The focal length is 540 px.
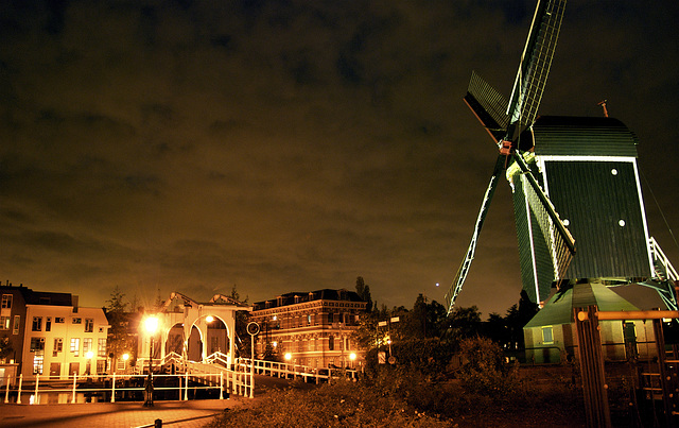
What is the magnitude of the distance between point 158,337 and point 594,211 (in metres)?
37.6

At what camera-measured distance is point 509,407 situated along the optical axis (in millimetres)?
16641

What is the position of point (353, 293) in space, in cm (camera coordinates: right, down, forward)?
(211, 1171, 7888)

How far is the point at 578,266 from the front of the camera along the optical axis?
99.9ft

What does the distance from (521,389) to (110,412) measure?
43.7ft

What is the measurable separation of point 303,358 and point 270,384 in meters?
47.9

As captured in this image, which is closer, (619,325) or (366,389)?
(366,389)

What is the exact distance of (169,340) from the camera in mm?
61000

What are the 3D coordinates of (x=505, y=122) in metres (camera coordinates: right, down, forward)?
(11.12, -6.11, 35.91)

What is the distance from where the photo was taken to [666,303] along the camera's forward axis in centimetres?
3266

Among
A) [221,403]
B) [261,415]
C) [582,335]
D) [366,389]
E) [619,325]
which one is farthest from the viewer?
[619,325]

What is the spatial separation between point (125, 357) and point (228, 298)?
29.4m

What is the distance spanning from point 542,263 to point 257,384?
58.3ft

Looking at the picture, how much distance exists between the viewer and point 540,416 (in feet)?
51.9

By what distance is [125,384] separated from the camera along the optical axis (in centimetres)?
3391

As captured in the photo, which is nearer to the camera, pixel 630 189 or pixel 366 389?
pixel 366 389

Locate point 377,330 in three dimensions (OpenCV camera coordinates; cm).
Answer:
(413, 1279, 5878)

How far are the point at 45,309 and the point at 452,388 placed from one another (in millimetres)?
56629

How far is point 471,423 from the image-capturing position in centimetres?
1530

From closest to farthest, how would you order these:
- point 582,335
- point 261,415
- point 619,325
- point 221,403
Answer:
point 582,335
point 261,415
point 221,403
point 619,325

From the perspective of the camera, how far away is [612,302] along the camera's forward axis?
29.4 metres

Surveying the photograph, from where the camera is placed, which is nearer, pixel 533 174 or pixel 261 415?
pixel 261 415

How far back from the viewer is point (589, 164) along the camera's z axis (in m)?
31.8
